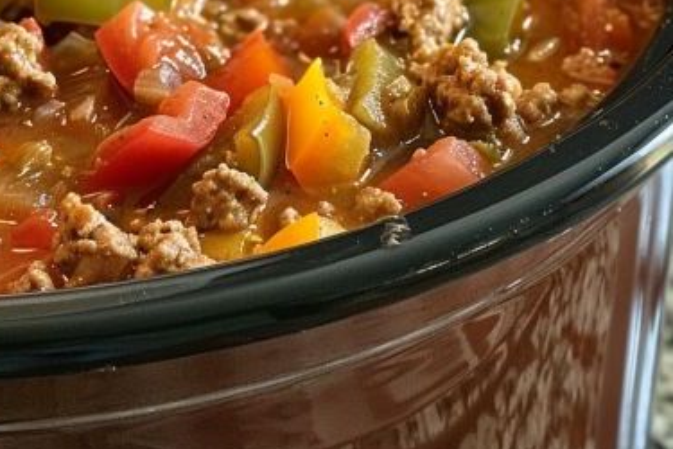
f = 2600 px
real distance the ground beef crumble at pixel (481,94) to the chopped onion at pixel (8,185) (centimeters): 12.7
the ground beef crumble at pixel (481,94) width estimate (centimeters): 2.1
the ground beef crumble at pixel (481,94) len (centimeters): 3.8
